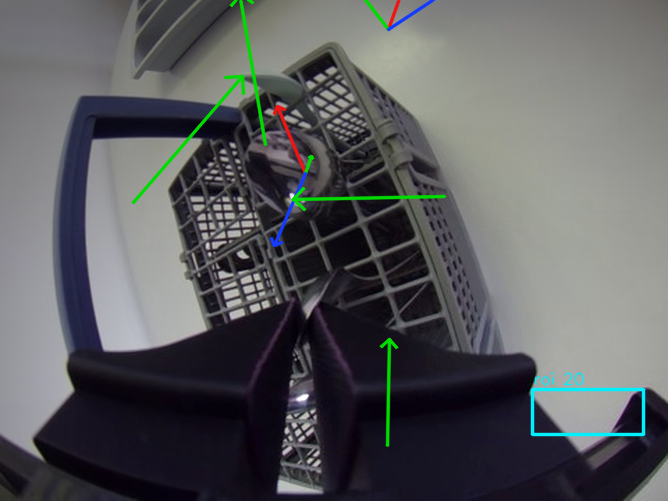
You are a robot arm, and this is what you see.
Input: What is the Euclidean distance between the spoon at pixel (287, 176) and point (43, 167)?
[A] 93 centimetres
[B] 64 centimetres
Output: B
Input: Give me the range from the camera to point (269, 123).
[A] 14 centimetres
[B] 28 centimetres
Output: A
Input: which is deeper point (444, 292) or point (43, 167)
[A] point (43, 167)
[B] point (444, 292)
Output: A
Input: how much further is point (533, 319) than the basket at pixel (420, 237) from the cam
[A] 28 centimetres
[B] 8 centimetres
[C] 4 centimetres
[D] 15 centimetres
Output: B
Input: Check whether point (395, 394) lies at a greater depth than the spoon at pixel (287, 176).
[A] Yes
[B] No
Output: B
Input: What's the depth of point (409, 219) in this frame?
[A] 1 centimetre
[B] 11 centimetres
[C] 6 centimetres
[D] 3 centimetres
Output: B
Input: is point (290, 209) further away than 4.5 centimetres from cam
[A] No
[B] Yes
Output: B
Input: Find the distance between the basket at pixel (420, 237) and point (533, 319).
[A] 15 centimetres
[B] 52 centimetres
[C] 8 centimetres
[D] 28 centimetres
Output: A
